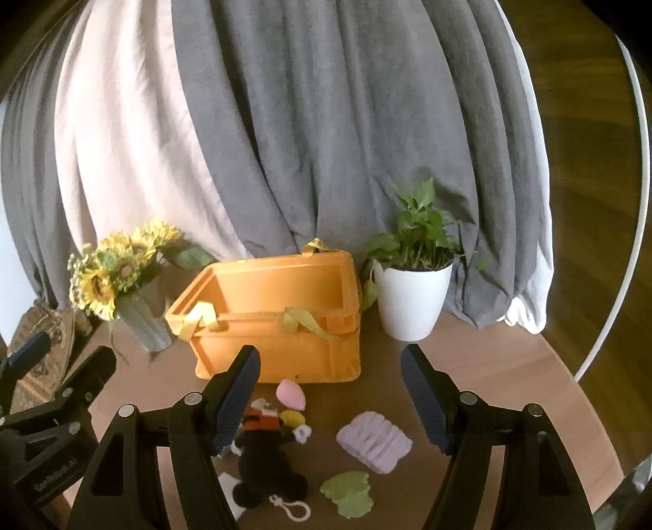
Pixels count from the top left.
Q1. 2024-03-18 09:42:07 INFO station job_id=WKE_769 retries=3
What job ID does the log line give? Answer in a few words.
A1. WKE_769

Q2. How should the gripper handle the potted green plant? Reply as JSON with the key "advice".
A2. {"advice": "Grip the white pot rather than the leaves, and keep it upright so that nothing spills."}

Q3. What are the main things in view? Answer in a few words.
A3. Basket, potted plant, yellow flowers, plush toy, folded cloth, curtains, table, grippers

Q4. How long would a straight line from pixel (275, 300) to the point at (290, 392) be?
A4. roughly 212 millimeters

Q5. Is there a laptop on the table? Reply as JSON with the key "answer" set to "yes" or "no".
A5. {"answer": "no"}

